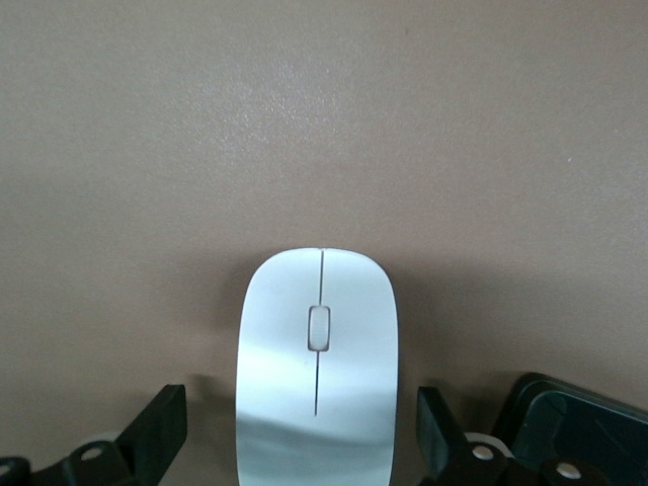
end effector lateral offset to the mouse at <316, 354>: Right 0.6 centimetres
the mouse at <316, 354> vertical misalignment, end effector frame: Up 2.5 centimetres
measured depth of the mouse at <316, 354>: 14.1 centimetres
